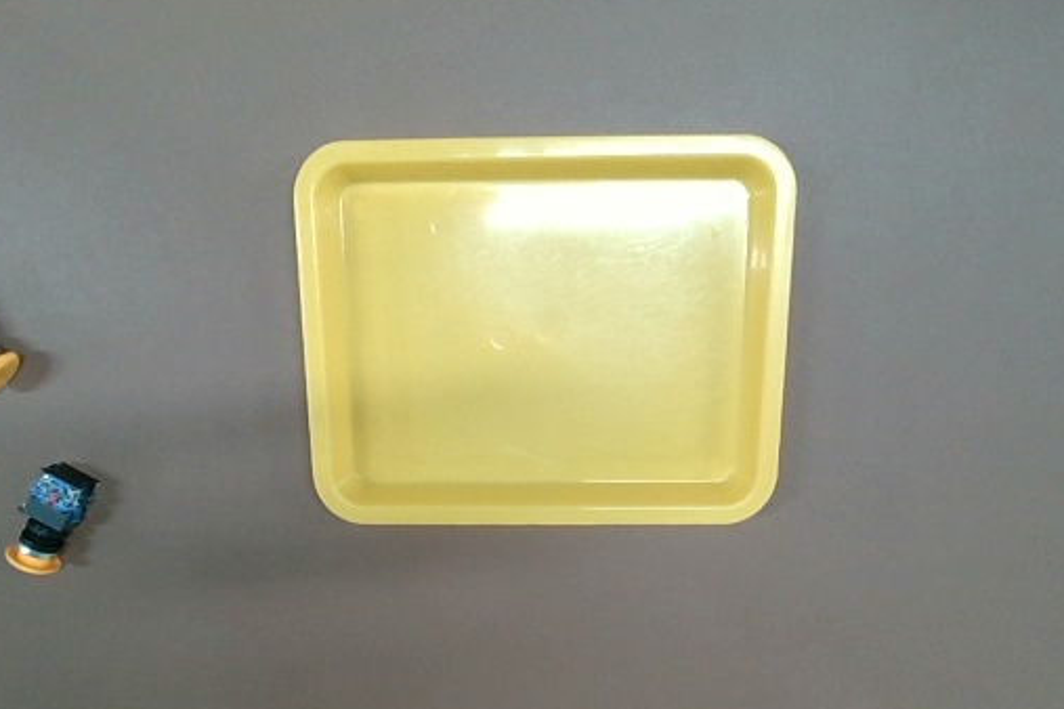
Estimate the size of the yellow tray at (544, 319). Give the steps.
Actual size ≈ 33.0 cm
Edge pixels: (305, 330), (785, 330)
Size in pixels = 785 - 305 = 480 px
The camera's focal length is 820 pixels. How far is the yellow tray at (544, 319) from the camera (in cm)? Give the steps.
Distance = focal length × actual size / size in pixels = 820 × 33.0 / 480 = 56.4 cm
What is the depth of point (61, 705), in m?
0.678
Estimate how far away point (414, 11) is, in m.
0.533
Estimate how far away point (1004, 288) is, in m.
0.561
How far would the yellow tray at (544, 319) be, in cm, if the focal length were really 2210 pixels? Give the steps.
Distance = focal length × actual size / size in pixels = 2210 × 33.0 / 480 = 151.9 cm
